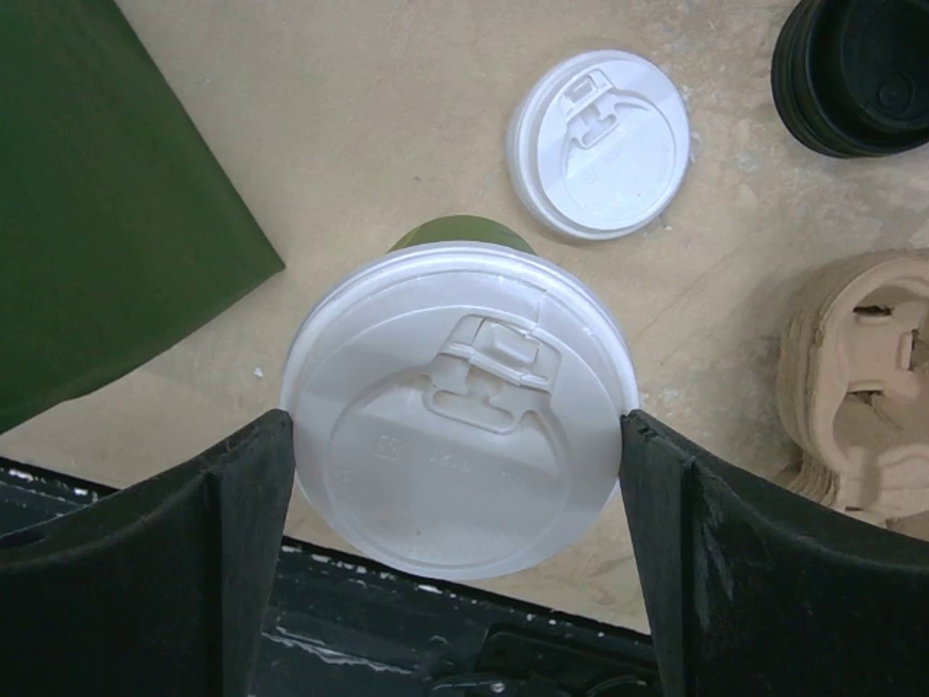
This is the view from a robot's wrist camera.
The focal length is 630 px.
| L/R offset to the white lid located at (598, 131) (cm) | 6.6 to the right |
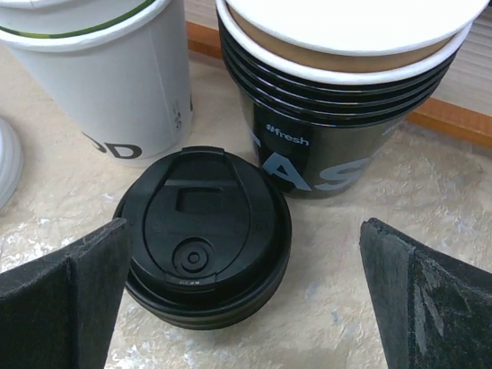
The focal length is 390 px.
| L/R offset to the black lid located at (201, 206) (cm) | 2.1 to the left |
